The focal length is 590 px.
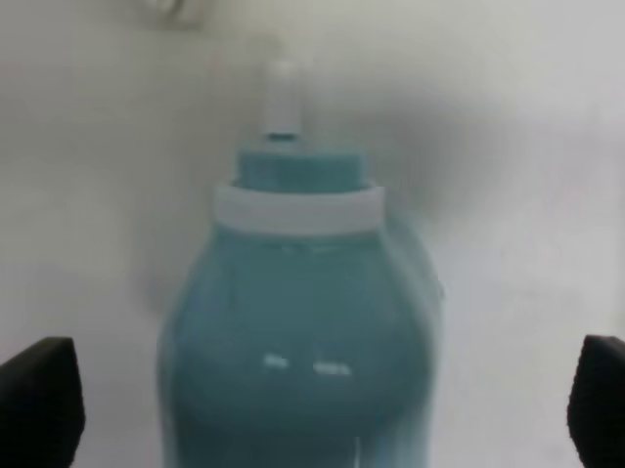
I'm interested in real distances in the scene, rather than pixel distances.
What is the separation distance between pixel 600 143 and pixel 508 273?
0.144ft

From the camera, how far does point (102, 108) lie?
0.182 metres

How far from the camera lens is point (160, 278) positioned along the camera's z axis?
19.4 centimetres

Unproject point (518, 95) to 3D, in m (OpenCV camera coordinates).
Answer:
(0.056, -0.038, 0.163)

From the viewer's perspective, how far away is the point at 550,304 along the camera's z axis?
7.00 inches

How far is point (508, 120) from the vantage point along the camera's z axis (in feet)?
0.542

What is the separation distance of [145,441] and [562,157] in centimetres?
16.6

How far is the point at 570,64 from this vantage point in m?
0.159

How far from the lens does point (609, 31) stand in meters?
0.155

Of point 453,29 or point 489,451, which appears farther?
point 489,451

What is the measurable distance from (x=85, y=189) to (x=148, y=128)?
30 mm

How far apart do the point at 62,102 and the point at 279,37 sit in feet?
0.233

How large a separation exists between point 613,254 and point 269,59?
0.114m

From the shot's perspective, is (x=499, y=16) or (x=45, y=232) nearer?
(x=499, y=16)

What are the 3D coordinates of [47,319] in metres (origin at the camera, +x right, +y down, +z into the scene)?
(-0.091, 0.029, 0.205)

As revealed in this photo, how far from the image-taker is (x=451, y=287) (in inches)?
7.12

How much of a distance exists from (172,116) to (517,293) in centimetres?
11.7

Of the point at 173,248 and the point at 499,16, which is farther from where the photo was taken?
the point at 173,248

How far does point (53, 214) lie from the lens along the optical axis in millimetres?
194

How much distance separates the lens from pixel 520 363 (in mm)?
184

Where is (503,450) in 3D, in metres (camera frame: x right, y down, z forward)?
(0.062, 0.070, 0.193)
